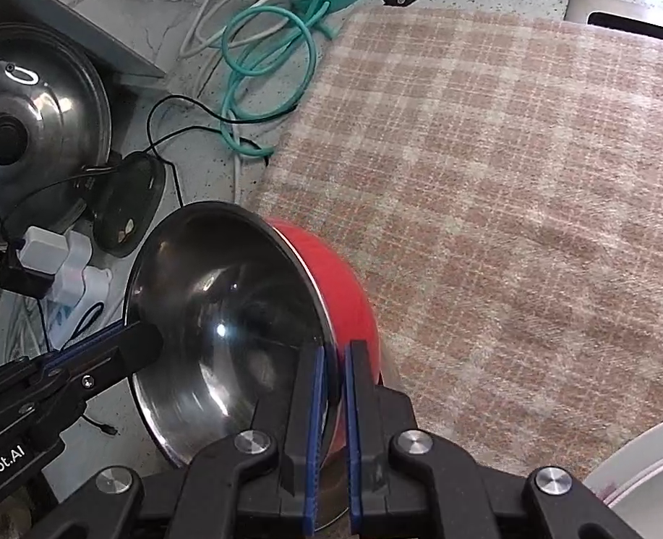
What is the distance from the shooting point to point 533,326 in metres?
0.232

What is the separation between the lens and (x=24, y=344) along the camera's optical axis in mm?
534

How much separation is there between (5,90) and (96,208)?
0.220m

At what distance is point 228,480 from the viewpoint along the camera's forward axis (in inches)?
2.79

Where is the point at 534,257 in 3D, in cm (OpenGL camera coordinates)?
(11.7, 0.5, -23.9)

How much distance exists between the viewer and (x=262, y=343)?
176mm

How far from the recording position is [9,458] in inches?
3.92

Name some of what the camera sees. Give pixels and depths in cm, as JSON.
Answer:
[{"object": "steel pot lid", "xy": [5, 142], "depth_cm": 40.9}]

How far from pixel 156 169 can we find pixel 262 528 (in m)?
0.483

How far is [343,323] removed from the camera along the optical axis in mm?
130

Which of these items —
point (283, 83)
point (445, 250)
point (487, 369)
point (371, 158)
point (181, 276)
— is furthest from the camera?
point (283, 83)

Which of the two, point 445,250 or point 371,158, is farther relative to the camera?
point 371,158

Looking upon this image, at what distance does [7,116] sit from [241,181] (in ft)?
1.052

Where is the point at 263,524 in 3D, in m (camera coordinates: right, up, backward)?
(-0.012, -0.045, -0.068)

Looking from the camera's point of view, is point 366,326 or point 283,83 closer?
point 366,326

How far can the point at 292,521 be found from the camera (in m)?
0.068

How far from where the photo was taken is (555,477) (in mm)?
66

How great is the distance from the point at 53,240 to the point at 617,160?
21.17 inches
